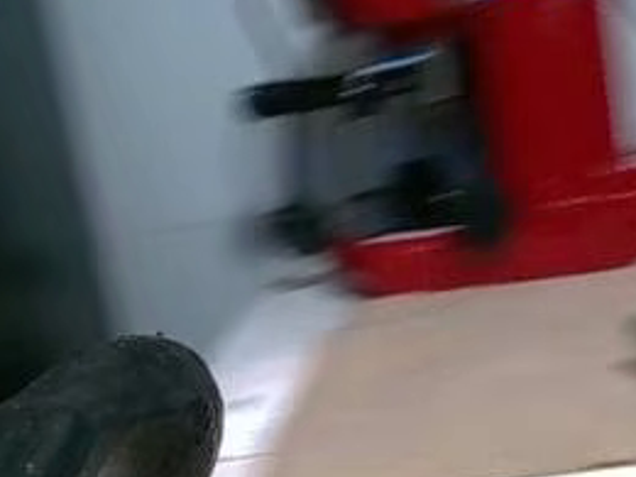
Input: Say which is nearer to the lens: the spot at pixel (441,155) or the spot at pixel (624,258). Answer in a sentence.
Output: Looking at the spot at pixel (441,155) and the spot at pixel (624,258), the camera sits closer to the spot at pixel (624,258).
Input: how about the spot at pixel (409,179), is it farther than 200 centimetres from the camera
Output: no
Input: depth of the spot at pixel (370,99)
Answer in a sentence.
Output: From where the picture was taken, the spot at pixel (370,99) is about 72.1 centimetres away.
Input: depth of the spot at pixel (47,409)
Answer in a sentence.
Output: The z-distance from the camera to the spot at pixel (47,409) is 7.8 centimetres.
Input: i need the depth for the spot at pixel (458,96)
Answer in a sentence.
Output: In camera coordinates, the spot at pixel (458,96) has a depth of 75.3 centimetres.
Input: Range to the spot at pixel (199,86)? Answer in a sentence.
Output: The range from the camera to the spot at pixel (199,86) is 90.2 centimetres.
